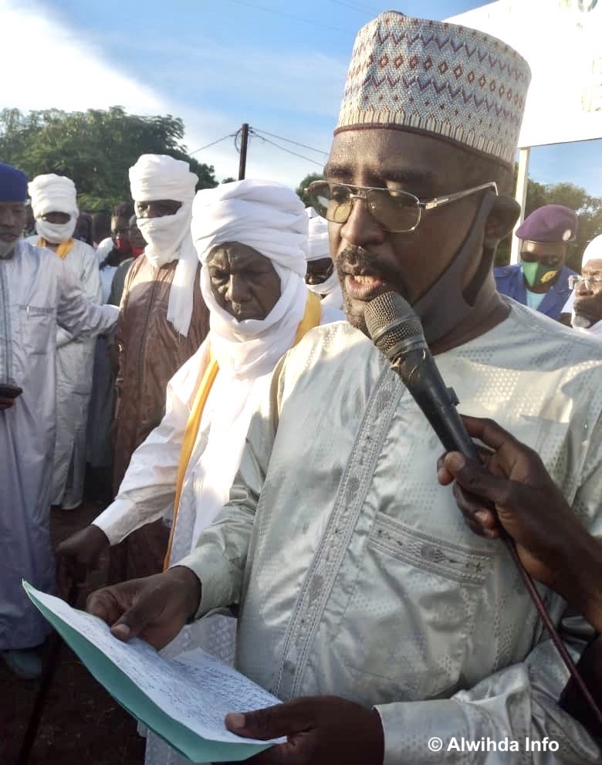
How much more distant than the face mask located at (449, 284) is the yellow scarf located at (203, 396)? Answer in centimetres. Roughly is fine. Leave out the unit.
80

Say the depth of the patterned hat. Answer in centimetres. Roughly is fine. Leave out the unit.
117

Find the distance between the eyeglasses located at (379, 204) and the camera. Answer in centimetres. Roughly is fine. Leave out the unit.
116

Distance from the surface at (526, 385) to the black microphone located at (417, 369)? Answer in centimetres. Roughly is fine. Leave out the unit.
14

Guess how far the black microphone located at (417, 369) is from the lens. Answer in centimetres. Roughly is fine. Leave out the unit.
107

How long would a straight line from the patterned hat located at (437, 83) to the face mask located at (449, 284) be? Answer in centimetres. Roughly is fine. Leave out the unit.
20

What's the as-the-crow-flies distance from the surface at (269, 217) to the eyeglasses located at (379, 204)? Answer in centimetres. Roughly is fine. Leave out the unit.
91

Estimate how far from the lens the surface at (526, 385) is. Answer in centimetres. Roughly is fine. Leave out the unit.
115

